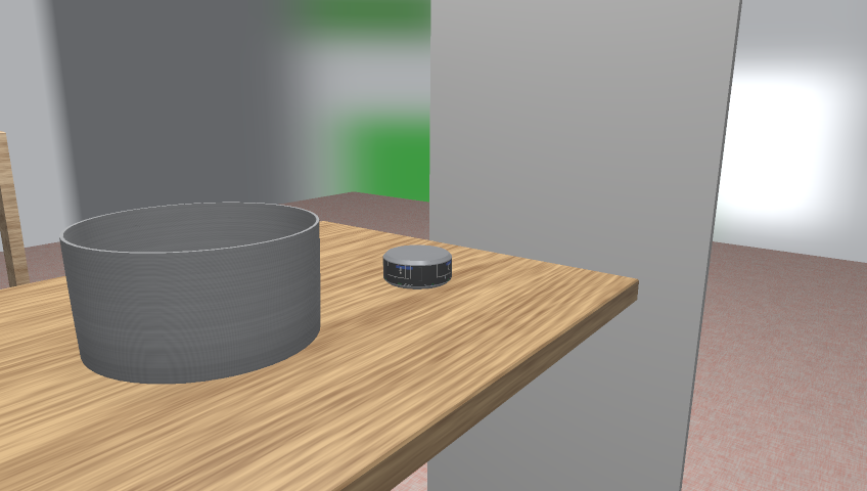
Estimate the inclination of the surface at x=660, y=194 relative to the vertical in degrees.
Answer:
0°
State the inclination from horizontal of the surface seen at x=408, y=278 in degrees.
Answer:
90°
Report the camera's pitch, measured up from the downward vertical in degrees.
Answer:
76°
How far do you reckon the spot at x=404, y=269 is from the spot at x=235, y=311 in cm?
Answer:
26.0 cm
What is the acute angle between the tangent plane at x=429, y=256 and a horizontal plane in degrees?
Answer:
2°
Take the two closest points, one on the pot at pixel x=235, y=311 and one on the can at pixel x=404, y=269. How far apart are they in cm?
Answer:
11.5 cm
